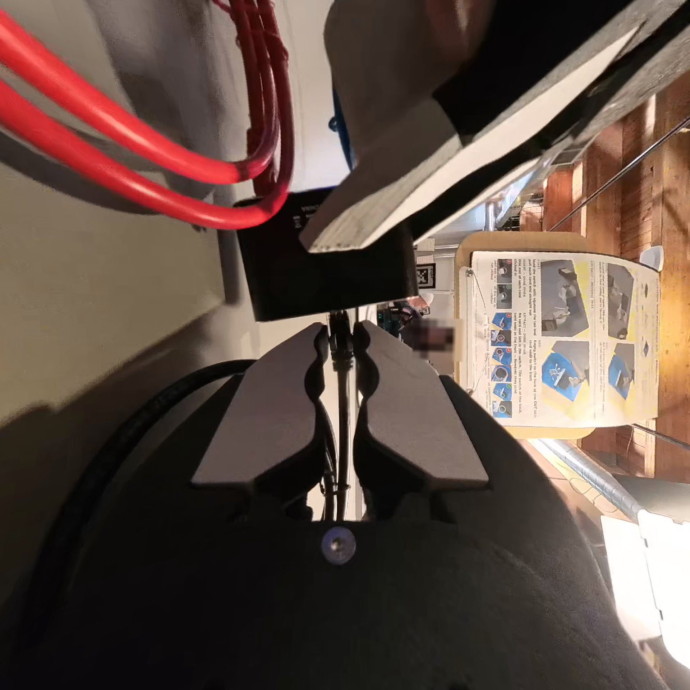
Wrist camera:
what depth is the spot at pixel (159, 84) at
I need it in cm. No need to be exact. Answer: 10 cm
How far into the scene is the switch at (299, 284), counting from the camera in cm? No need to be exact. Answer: 12 cm
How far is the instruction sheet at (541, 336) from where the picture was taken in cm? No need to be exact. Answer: 47 cm
